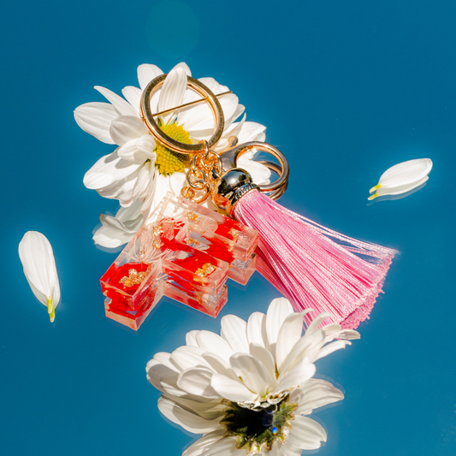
**Would you mind estimating how wide the fallen white petal at (40, 269) is, in centimeters? Format: JSON**
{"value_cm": 1.1}

**longest dimension the white daisy flower at (251, 383)
Give it in centimeters. Format: JSON**
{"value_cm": 6.2}

**Give me the range from the camera to the yellow flower center. Give it in centimeters. Format: JSON**
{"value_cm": 25.9}

**The round gold key ring at (168, 139): how wide, in centimeters? Format: JSON**
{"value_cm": 2.8}

**Is the width of the yellow flower center above 4.2 cm? Format: JSON**
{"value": false}

**Not the length, the width: how wide is the pink tassel, in centimeters? Format: JSON**
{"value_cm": 2.9}

